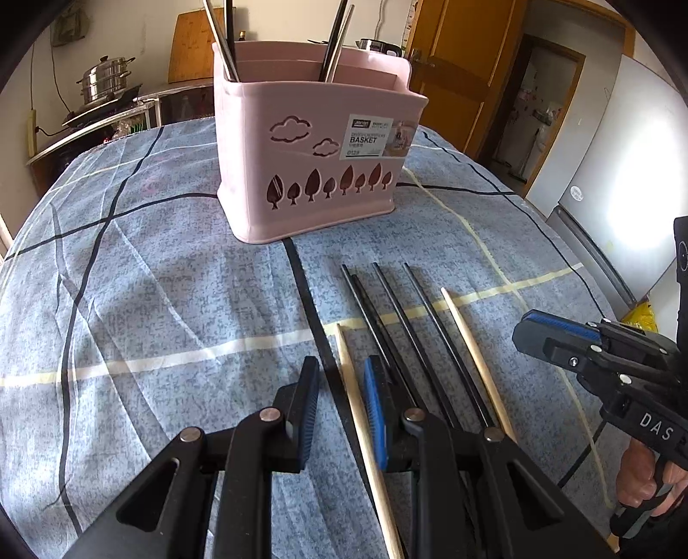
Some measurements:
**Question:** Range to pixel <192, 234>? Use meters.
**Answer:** 0.168

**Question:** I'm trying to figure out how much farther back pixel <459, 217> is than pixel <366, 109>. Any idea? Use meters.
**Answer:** 0.101

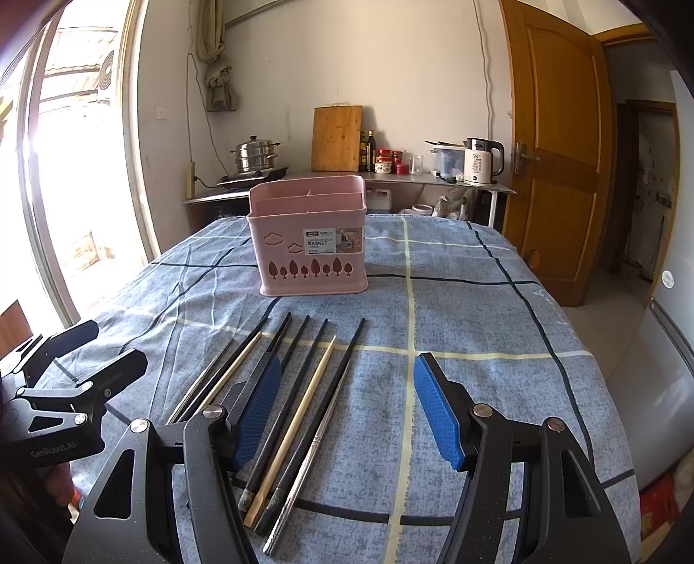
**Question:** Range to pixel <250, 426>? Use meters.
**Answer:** 0.077

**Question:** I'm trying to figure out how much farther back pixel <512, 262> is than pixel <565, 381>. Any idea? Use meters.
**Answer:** 0.214

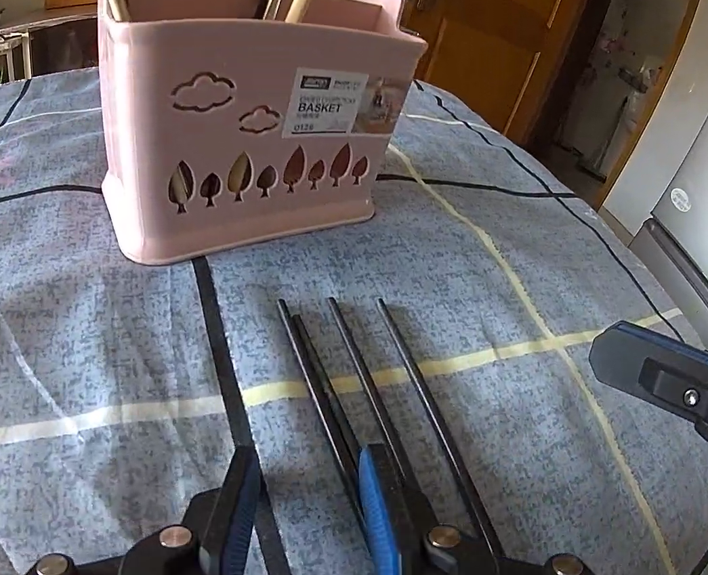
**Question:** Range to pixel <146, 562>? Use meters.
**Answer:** 0.057

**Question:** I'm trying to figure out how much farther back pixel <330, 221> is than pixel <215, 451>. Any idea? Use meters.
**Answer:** 0.102

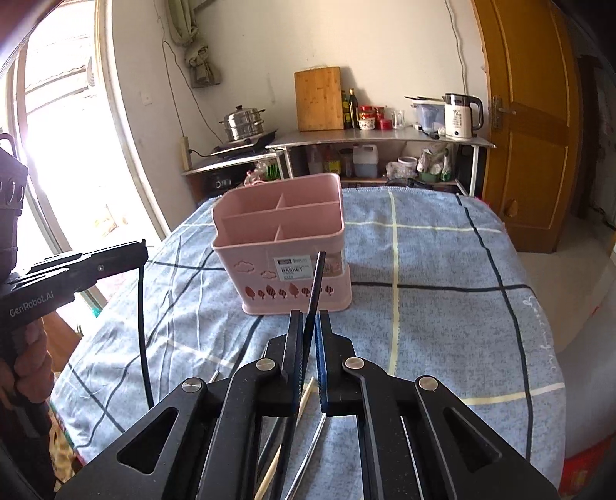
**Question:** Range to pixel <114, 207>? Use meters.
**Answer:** 2.756

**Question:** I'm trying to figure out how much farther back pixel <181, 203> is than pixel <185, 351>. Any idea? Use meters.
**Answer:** 1.113

